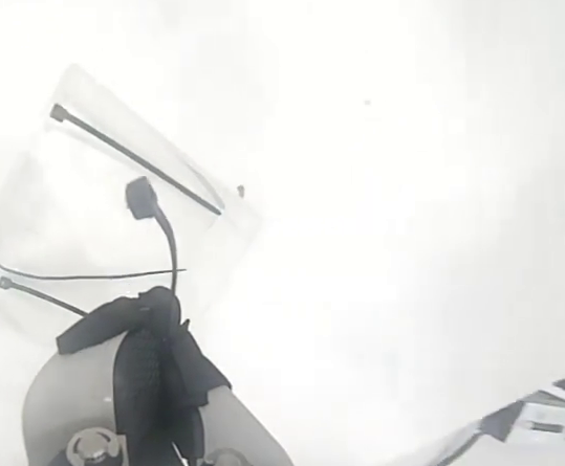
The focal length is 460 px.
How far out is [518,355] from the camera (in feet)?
1.190

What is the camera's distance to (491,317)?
34.3 cm

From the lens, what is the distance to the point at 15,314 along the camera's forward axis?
7.53 inches

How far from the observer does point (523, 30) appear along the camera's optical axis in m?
0.311

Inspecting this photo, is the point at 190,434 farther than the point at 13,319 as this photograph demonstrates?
No

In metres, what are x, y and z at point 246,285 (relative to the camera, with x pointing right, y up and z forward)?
(-0.020, -0.030, 0.251)

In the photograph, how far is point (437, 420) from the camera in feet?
1.115

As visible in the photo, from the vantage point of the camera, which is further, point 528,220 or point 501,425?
point 501,425

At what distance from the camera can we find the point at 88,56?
0.200 metres

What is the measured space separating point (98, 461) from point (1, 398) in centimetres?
15.8

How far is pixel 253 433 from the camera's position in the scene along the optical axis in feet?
0.326

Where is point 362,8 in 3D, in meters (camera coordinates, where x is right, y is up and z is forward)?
(0.030, 0.096, 0.261)

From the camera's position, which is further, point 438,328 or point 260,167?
point 438,328

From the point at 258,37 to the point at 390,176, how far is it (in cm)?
10.1

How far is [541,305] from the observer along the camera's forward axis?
36.3 centimetres

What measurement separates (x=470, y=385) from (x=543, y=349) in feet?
0.205

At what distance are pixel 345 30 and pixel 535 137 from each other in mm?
139
